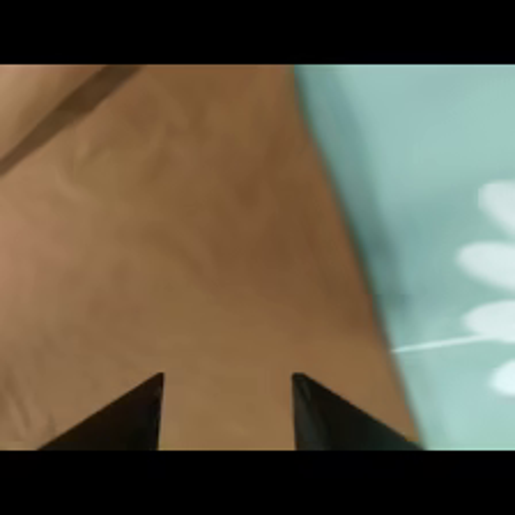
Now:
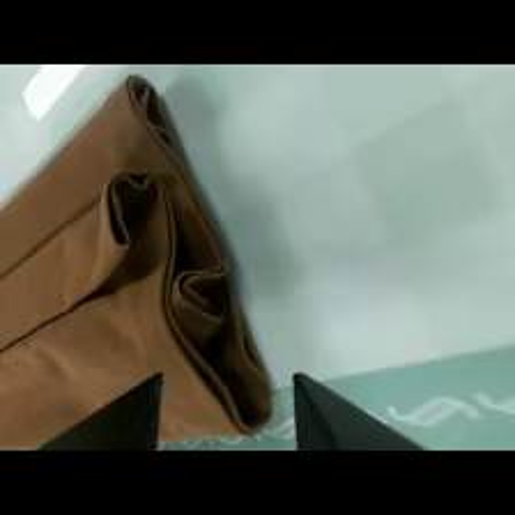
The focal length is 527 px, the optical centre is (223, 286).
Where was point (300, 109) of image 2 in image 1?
out of view
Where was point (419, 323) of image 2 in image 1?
out of view
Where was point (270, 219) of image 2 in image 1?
out of view
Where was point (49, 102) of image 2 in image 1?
out of view
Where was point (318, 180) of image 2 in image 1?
out of view
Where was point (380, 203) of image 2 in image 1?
out of view
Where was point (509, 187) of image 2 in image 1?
out of view
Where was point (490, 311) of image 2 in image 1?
out of view
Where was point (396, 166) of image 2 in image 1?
out of view
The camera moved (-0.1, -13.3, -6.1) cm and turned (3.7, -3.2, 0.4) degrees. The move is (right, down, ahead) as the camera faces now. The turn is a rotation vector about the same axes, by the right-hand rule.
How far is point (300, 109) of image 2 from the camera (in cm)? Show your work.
In image 1: out of view, so can't triangulate
Depth by eye ≈ 20.7 cm
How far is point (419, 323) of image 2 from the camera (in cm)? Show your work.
In image 1: out of view, so can't triangulate
Depth by eye ≈ 19.5 cm
